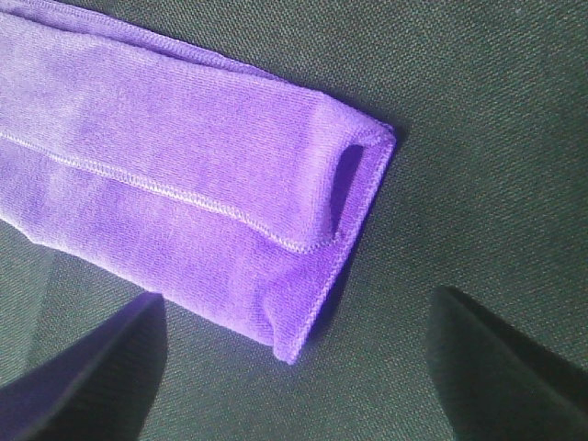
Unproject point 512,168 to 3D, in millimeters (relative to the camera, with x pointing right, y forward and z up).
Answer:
(89, 190, 15)

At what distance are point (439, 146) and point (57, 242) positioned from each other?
0.637 ft

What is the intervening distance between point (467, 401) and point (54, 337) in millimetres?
233

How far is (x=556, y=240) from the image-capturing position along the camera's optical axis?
0.187 metres

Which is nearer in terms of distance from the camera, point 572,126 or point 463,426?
point 463,426

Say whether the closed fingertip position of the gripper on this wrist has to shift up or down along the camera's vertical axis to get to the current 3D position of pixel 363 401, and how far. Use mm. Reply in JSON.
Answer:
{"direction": "down", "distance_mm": 58}

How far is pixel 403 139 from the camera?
20.1 centimetres

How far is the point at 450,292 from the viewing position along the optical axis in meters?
0.113

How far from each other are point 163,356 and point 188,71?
0.139 meters

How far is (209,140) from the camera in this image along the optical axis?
0.708ft

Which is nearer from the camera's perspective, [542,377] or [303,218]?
[542,377]

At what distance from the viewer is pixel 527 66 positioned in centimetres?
18.5

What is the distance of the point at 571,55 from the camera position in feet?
0.592

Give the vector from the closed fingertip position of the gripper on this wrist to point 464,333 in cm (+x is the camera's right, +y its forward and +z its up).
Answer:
(3.6, -2.1, 0.4)

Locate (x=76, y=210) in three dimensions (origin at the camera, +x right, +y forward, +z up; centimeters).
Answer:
(-11.1, 23.7, -0.3)

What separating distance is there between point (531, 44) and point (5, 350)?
0.311 m

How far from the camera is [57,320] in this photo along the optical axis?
0.833 feet

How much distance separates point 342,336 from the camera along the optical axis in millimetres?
212

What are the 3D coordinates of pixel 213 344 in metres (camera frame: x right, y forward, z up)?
(-0.040, 0.231, -0.070)

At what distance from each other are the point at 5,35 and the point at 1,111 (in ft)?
0.132

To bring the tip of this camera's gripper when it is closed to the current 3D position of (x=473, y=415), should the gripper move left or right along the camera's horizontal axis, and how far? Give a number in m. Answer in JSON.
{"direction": "right", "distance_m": 0.037}

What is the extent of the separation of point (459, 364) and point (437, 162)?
112 millimetres

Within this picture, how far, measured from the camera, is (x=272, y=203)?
0.683ft

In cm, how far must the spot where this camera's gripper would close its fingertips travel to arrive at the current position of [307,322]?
8.8

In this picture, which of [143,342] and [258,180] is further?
[258,180]
